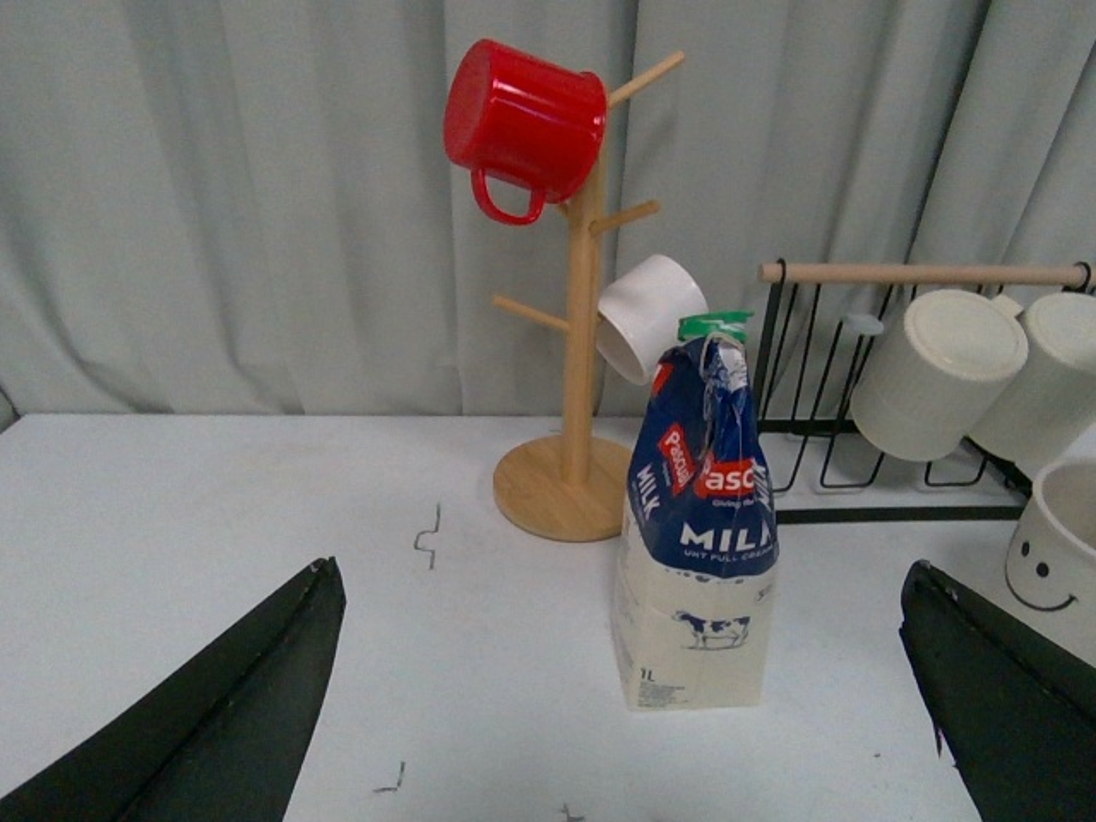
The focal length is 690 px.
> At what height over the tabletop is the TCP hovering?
Around 25.7 centimeters.
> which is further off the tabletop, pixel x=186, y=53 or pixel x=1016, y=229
Pixel x=186, y=53.
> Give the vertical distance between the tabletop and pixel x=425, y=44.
Around 30.9 centimeters.
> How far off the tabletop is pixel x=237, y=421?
Around 0.0 centimeters.
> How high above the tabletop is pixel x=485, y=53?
Around 30.9 centimeters.
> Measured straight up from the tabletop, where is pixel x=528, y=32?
Around 31.7 centimeters.
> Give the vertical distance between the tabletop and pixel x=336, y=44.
Around 30.9 centimeters.
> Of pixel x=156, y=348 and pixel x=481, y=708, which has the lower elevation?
Pixel x=481, y=708.
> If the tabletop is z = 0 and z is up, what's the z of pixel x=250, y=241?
Around 17.4 centimeters.
